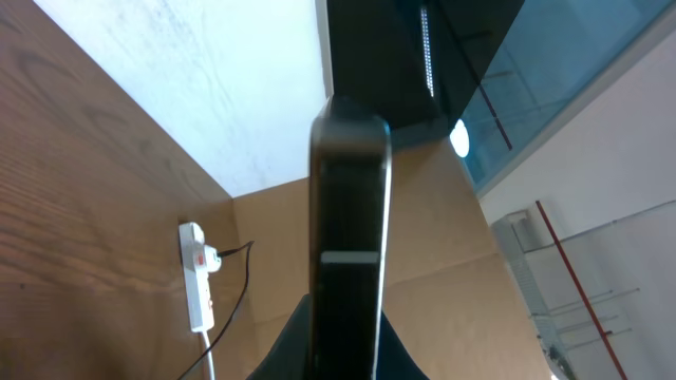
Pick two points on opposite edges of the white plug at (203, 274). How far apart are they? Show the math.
True span ≈ 20.2 cm
Edges: (197, 224), (210, 327)
Span in pixels = √((210 − 197)² + (327 − 224)²) = 104 px
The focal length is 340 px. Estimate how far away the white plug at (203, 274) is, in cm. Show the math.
Depth = focal length × true span ÷ span in pixels = 340 × 20.2 ÷ 104 = 66.0 cm
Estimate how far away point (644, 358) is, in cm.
284.6
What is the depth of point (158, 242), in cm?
58.2
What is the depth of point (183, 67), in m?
0.584
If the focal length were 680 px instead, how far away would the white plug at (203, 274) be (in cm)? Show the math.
Depth = focal length × true span ÷ span in pixels = 680 × 20.2 ÷ 104 = 132.1 cm
